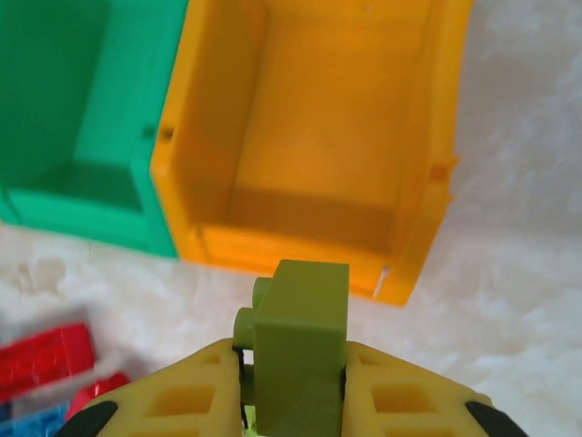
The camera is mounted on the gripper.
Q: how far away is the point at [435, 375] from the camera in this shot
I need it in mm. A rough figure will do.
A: 72 mm
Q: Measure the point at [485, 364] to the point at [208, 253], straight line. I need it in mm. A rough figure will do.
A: 160 mm
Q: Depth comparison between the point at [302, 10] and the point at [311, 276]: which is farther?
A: the point at [302, 10]
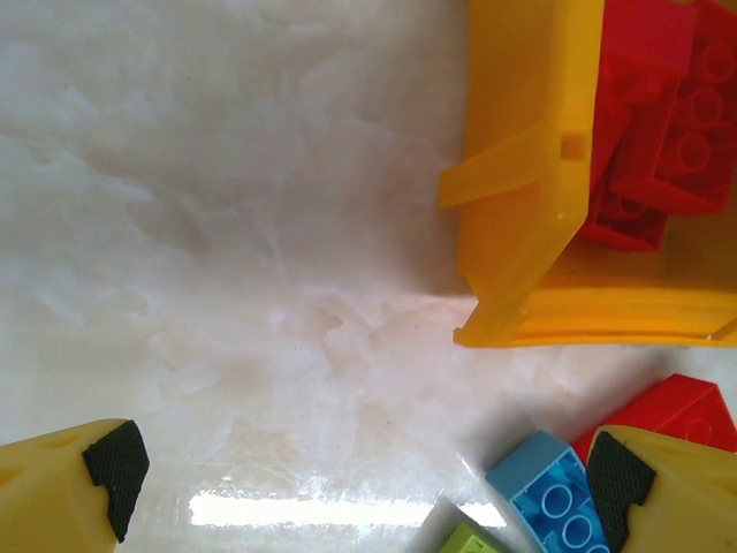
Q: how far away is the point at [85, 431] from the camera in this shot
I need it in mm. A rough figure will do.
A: 84 mm
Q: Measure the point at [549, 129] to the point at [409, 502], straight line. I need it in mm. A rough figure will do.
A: 148 mm
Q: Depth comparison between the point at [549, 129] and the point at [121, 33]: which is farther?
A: the point at [121, 33]
